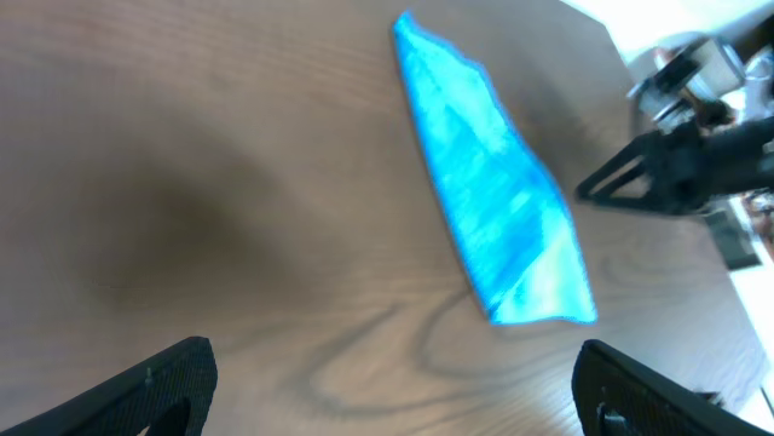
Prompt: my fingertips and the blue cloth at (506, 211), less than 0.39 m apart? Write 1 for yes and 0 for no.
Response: 1

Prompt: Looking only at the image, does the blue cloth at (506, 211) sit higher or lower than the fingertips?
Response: higher

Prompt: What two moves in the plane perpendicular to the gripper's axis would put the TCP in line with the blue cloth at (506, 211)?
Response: right: 0.110 m, down: 0.085 m

